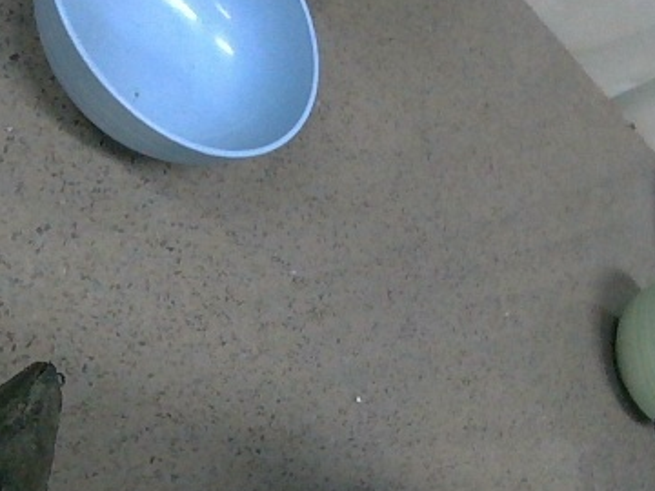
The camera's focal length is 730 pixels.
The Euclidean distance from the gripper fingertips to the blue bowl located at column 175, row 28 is 0.297 m.
